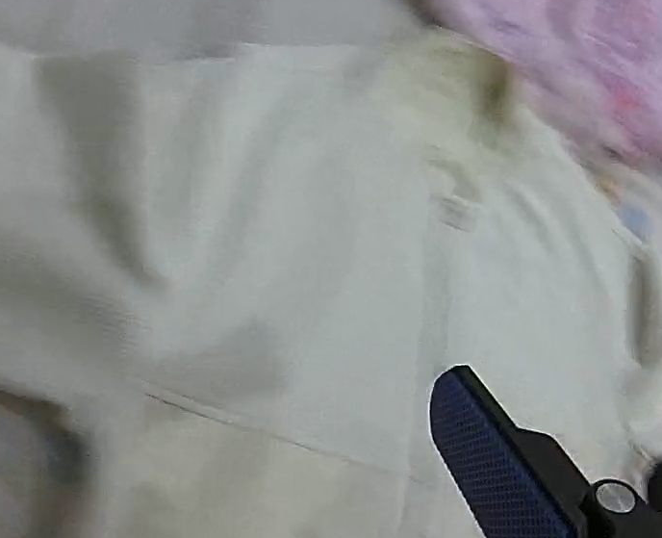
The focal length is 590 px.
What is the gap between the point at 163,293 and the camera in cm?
32.0

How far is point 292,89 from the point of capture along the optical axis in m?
0.407

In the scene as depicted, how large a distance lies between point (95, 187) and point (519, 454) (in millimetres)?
280

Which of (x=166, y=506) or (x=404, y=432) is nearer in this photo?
(x=166, y=506)

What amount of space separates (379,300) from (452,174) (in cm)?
13.5

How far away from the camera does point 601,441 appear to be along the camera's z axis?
48.2cm

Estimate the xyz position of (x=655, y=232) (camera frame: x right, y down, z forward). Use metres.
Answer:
(0.380, -0.031, 0.611)

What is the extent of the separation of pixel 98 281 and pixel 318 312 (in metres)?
0.138

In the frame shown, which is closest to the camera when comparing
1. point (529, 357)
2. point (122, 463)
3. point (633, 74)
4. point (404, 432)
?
point (122, 463)

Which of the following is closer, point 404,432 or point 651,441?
point 404,432

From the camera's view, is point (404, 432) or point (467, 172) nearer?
point (404, 432)

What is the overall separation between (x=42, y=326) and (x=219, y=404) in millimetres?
108

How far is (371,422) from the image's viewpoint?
372mm

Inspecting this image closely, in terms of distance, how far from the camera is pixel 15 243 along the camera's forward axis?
283mm

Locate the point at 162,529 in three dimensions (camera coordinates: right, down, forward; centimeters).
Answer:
(-8.4, 14.4, 29.1)

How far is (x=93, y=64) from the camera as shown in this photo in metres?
0.323

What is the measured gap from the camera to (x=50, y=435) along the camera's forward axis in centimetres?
28.0

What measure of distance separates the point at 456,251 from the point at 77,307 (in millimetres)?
280

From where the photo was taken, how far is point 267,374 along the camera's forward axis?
344 millimetres

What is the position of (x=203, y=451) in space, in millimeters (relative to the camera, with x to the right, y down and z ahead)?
(-67, 103, 314)

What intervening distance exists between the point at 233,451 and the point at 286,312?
3.56 inches

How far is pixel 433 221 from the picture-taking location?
0.444 metres

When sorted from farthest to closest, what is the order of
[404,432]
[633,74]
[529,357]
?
[633,74]
[529,357]
[404,432]
